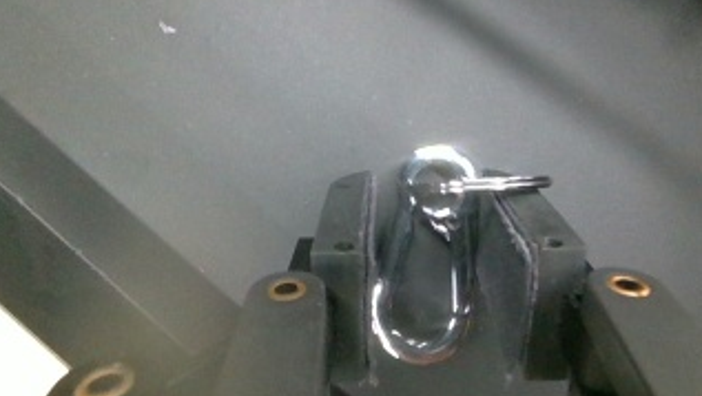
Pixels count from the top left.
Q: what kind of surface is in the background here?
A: a plain, smooth grey surface
Q: Checking: how far is the silver carabiner at (x=417, y=171) from my camera right now? Round it. Reply in plain English.
A: It's about 10 centimeters away.
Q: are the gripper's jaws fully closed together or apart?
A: they're apart, with a gap between them.
Q: Do you think the surface at (x=576, y=363) or the surface at (x=136, y=290) is closer to the camera? Reply in plain English.
A: It looks like the surface at (x=576, y=363) is nearer.
Q: The surface at (x=304, y=29) is how far from the camera? Round it. Reply in plain English.
A: Maybe 12 centimeters.
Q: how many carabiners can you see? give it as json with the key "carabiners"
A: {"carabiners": 1}
Q: Camera-to-surface at (x=477, y=315) range? Round it. Reply in plain English.
A: Roughly 9 centimeters from the viewpoint.
